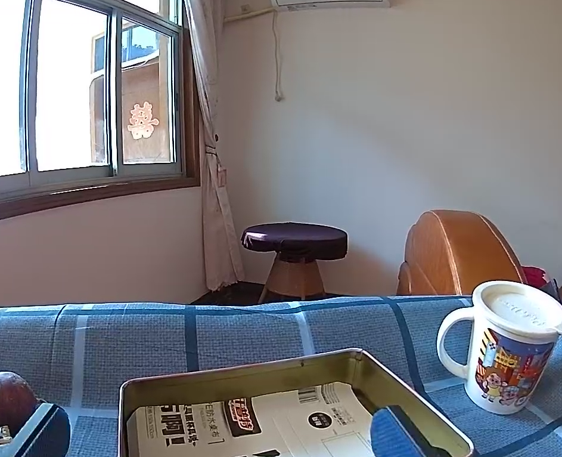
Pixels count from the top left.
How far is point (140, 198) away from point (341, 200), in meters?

1.296 m.

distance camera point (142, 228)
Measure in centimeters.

181.7 cm.

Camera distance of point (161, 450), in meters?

0.211 m.

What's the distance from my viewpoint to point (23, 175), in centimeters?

115.0 cm.

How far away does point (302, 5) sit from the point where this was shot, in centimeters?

226.4 cm.

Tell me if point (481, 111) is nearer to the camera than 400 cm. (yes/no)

Yes.

